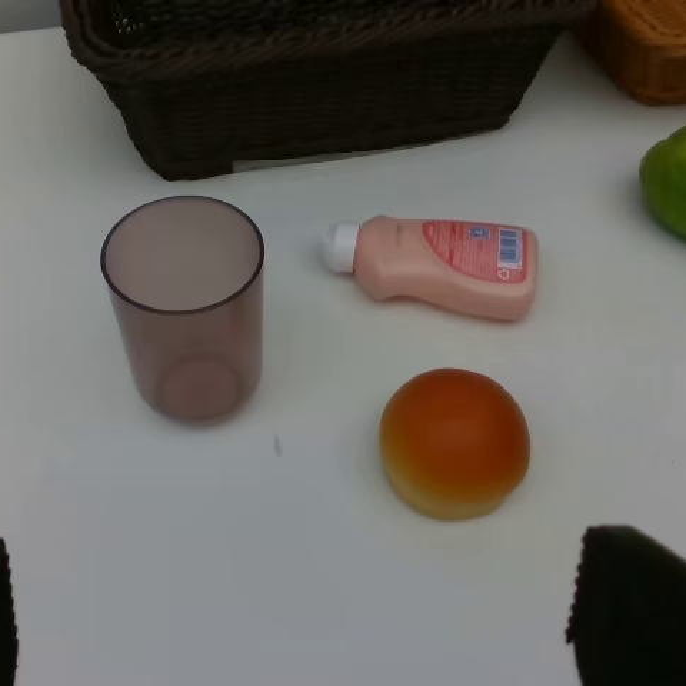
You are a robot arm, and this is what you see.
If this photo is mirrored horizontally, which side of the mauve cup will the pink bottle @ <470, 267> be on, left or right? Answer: Left
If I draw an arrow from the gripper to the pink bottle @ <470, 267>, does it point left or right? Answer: Right
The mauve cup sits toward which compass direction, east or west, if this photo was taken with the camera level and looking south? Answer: East
